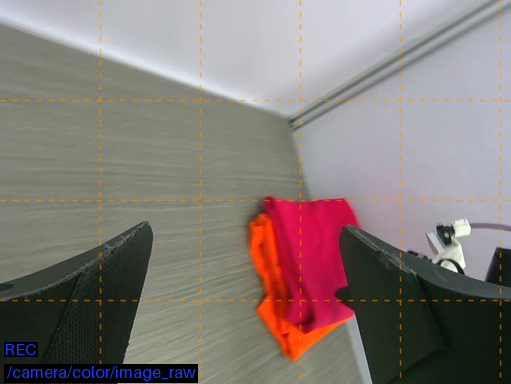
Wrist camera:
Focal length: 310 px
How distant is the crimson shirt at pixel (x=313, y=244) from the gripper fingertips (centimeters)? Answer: 36.9
